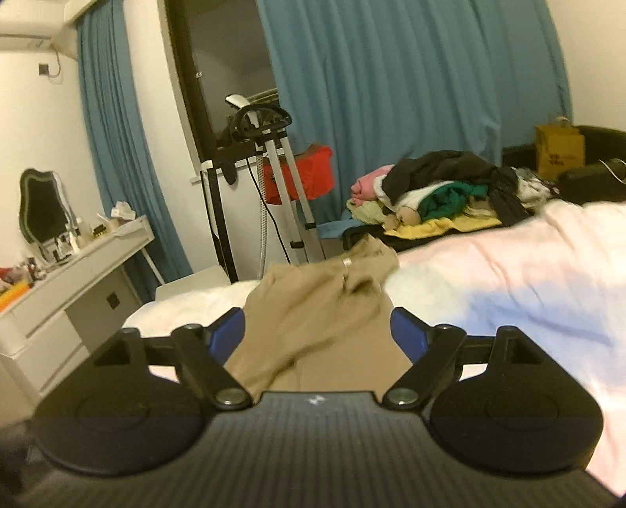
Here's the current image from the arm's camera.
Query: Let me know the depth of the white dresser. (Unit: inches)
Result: 37.7
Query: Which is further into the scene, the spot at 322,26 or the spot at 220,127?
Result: spot at 220,127
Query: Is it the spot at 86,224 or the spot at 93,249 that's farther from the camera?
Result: spot at 86,224
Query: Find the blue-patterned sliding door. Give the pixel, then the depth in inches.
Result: not in frame
